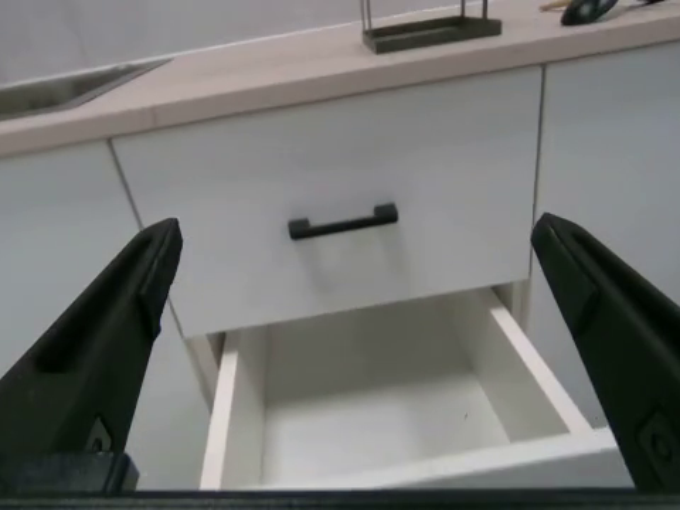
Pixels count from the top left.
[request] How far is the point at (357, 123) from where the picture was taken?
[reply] approximately 39.9 cm
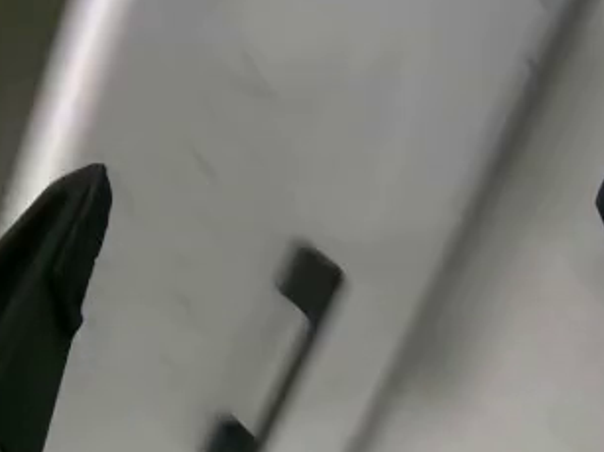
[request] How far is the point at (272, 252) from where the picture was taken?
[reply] approximately 34.7 cm
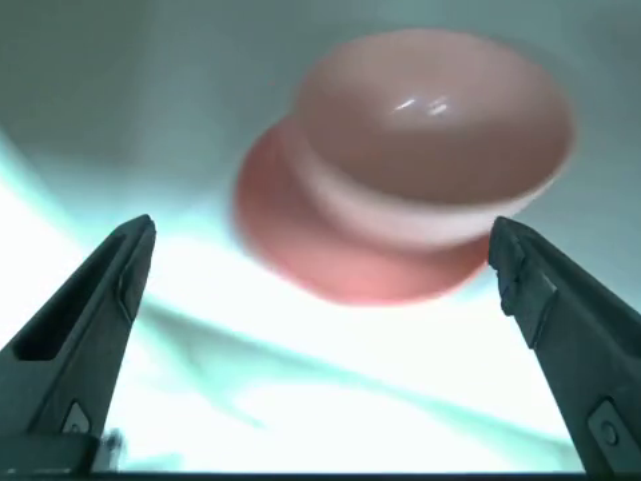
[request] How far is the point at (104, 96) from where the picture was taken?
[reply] approximately 32.0 cm
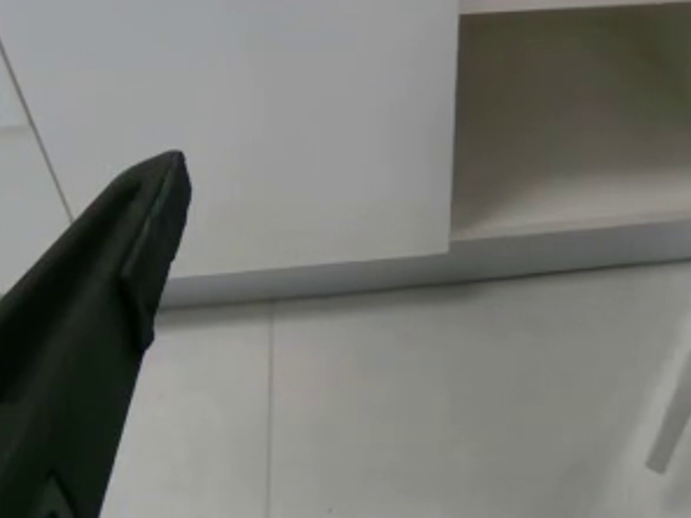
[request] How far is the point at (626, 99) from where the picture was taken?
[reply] approximately 96.7 cm
